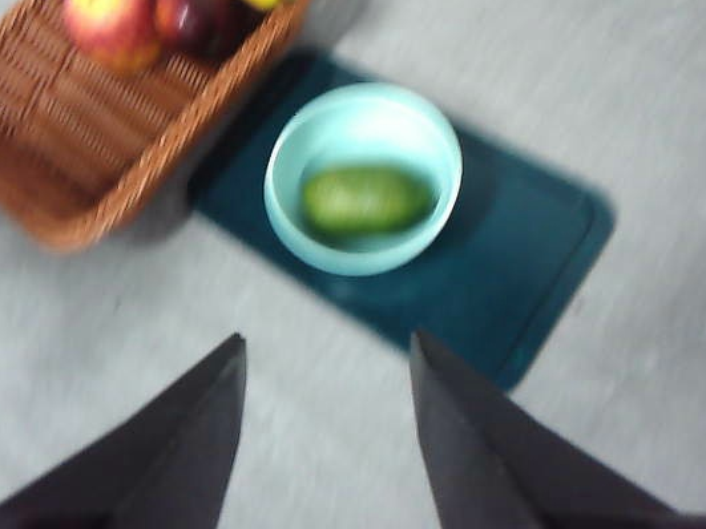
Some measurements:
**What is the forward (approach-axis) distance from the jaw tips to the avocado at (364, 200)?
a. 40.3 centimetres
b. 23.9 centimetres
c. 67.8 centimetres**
b

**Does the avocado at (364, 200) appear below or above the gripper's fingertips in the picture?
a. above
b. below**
a

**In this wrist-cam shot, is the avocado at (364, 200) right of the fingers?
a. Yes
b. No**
a

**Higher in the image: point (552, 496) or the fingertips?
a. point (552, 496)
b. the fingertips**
b

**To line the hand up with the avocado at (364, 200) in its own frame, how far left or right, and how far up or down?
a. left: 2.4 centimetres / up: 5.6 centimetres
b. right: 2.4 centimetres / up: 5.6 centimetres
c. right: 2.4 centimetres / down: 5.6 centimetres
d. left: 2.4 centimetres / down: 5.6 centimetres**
c

